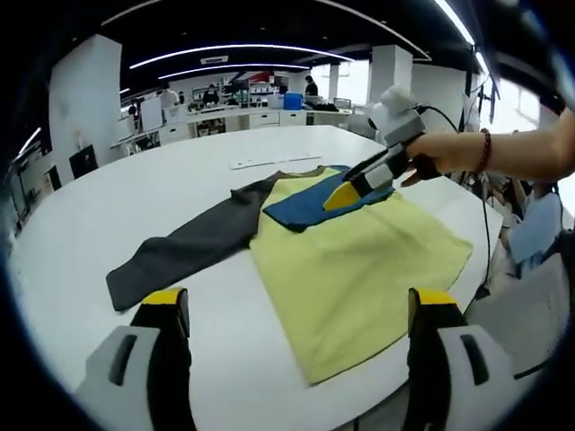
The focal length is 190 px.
**Question:** how far away is the white round table located at (x=136, y=194) from the camera in this shot
Reply in plain English.
**Answer:** Judging by eye, the white round table located at (x=136, y=194) is 39.2 cm from the camera.

**Question:** What's the difference between how far the surface at (x=408, y=117) is and how far the surface at (x=416, y=340) is from the camera? Reply in plain English.
**Answer:** Depth-wise, the surface at (x=408, y=117) exceeds the surface at (x=416, y=340) by 13.4 cm.

**Question:** How far is the surface at (x=416, y=340) to the surface at (x=340, y=355)? Reply in plain English.
**Answer:** The surface at (x=416, y=340) and the surface at (x=340, y=355) are 11.0 cm apart.

**Question:** Work out how much farther the surface at (x=175, y=147) lies from the camera than the surface at (x=411, y=138) does. Reply in plain English.
**Answer:** Along the optical axis, the surface at (x=175, y=147) is offset behind the surface at (x=411, y=138) by 56.4 cm.

**Question:** Please report the distance between the lens and the blue sleeve located at (x=310, y=207). Reply in plain English.
**Answer:** In this image, the depth of the blue sleeve located at (x=310, y=207) is roughly 34.1 cm.

**Question:** The surface at (x=437, y=247) vs the surface at (x=340, y=355), which is nearer the lens? Reply in plain English.
**Answer:** Of the surface at (x=437, y=247) and the surface at (x=340, y=355), the one in front from the camera's view is the surface at (x=340, y=355).

**Question:** How far into the scene is the surface at (x=219, y=127), counting from the camera? Reply in plain English.
**Answer:** The distance from the camera to the surface at (x=219, y=127) is 403.5 cm.

**Question:** Find the real distance, not the image one, between the blue sleeve located at (x=310, y=207) and the white round table located at (x=136, y=194). Reply in plain English.
**Answer:** Measured point to point, the blue sleeve located at (x=310, y=207) and the white round table located at (x=136, y=194) are 47.9 cm apart.

